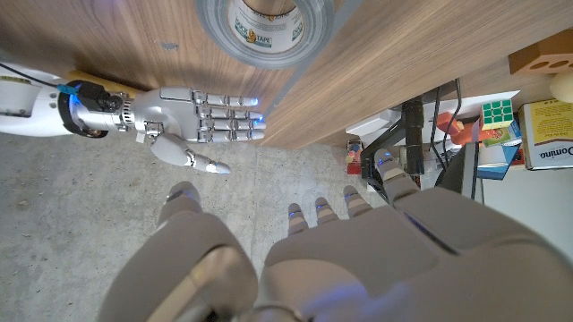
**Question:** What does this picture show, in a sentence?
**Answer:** It shows a close view past grey robotic fingers of a wooden surface with a roll of tape, another robotic hand on the left and assorted objects on the right.

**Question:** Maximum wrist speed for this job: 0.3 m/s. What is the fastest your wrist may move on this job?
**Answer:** Your wrist may move at up to 0.3 m/s.

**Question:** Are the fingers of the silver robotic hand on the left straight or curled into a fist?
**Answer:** They are held out fairly straight.

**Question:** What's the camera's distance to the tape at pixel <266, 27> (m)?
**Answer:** 0.246 m

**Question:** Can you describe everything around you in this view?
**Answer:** A large roll of tape is at the top, against a wood-grain surface, and a silver robotic hand reaches in from the left above a grey floor. On the right there is a cluttered group of things, including a puzzle cube with a green face, a yellow and white Domino box and some black equipment with cables. Grey robotic fingers fill the lower part of the picture.

